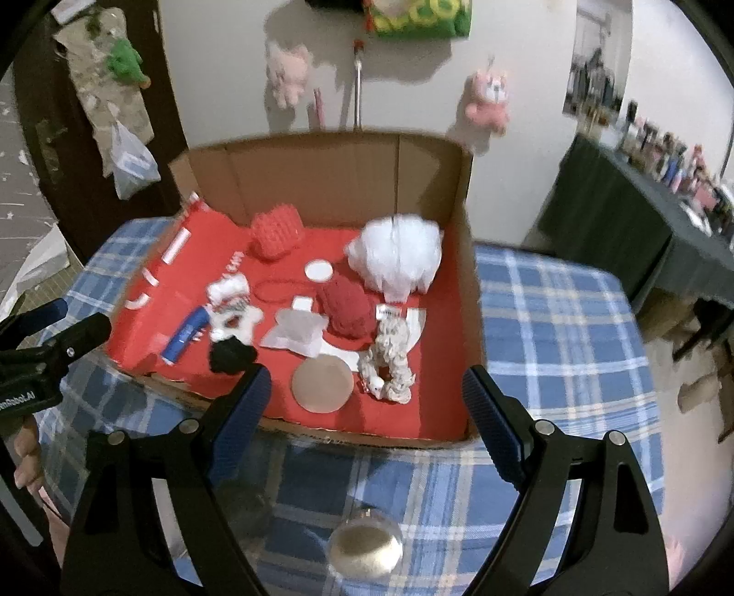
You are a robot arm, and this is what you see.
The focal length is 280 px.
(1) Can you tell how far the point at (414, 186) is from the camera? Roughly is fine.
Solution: roughly 12 inches
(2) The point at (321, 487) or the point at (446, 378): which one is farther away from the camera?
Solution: the point at (446, 378)
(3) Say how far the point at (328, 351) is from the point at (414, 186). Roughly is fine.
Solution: roughly 8 inches
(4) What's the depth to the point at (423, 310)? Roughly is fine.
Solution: roughly 11 inches
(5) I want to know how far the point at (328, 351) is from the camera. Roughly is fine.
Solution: roughly 10 inches
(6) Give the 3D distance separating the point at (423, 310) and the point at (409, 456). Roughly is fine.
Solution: roughly 6 inches
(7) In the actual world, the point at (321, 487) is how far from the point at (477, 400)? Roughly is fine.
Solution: roughly 6 inches
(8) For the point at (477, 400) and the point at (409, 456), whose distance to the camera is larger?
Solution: the point at (409, 456)
